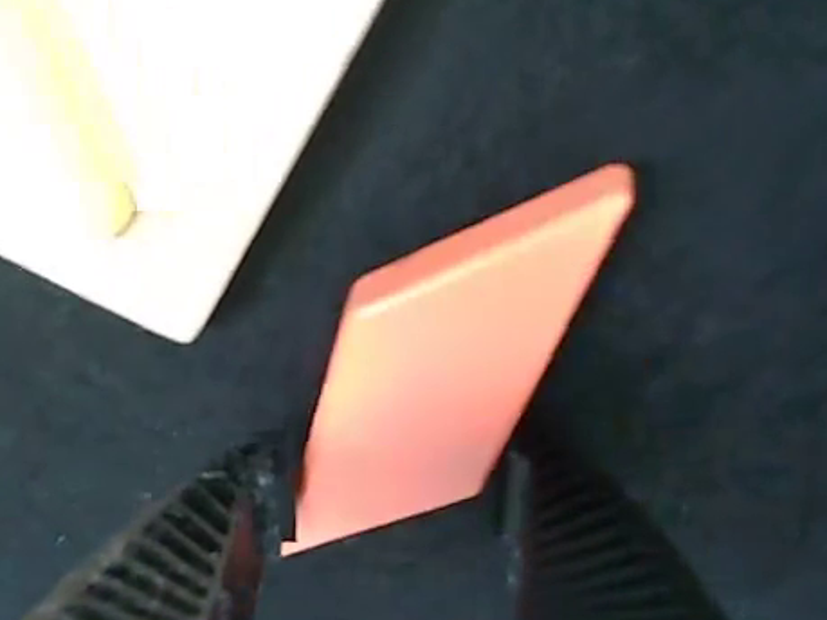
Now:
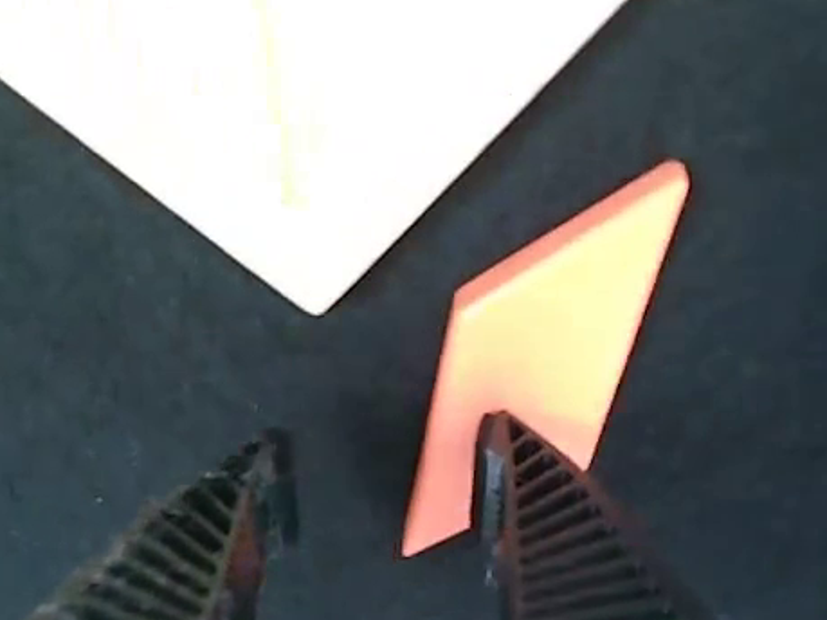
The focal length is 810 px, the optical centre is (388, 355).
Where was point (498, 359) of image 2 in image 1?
[407, 354]
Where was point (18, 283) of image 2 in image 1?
out of view
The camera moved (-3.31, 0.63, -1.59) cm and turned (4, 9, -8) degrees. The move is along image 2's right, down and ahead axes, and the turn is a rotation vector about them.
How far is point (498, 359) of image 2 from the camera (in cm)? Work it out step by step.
Match in image 1: (407, 354)
Lens distortion: small
Corrected for the turn = (407, 354) rotated by (-4, -9, 8) degrees = (275, 405)
Shift in x = 275 - 498 = -223 px
Pixels from centre = 275 - 388 = -113 px
Depth = (focal length · move right - pixels from centre · move ahead) / shift = (810 · (-3.31) - (-113) · (-1.59)) / (-223) = (-2681.1 - 179.67) / (-223) = -2860.77 / (-223) = 12.8 cm
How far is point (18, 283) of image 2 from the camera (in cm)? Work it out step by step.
Match in image 1: out of view, so can't triangulate
Depth by eye ≈ 13.2 cm
